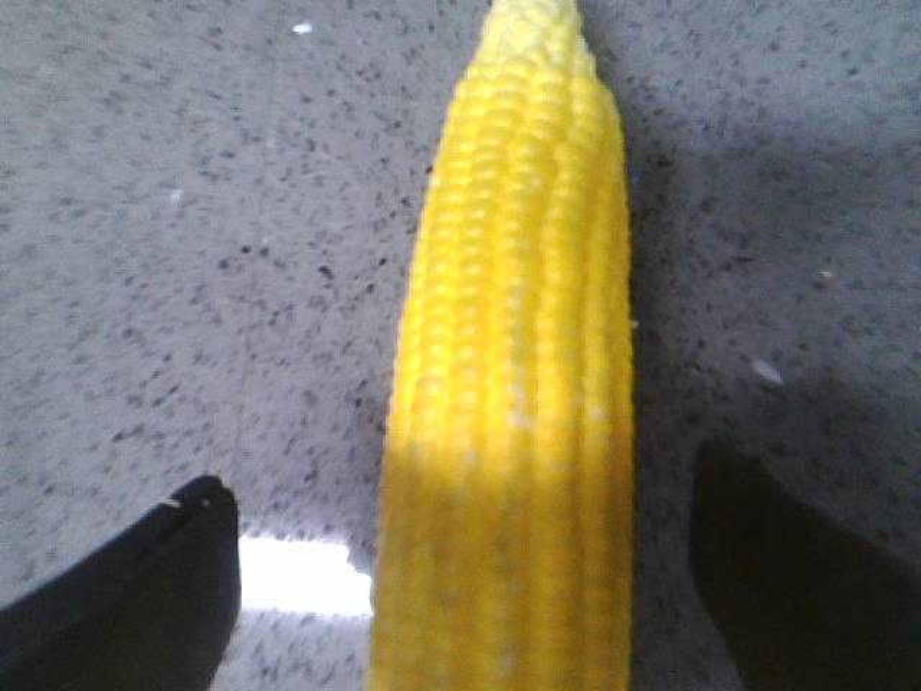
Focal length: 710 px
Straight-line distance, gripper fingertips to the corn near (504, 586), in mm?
11
